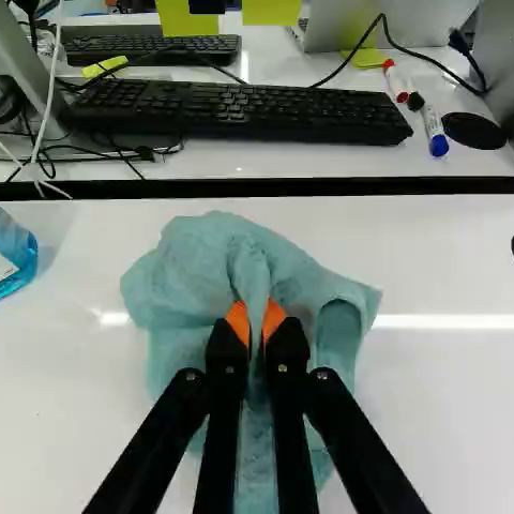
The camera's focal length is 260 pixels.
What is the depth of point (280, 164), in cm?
31.9
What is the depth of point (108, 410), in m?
0.181
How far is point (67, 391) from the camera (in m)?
0.187
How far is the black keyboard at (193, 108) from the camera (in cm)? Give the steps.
Physical span ≈ 42.2 cm
Edges: (75, 103), (404, 119)
Span in pixels = sqrt((404 - 75)^2 + (119 - 103)^2) = 329 px
Depth = focal length * physical span / span in pixels = 260 * 42.2 / 329 = 33.3 cm
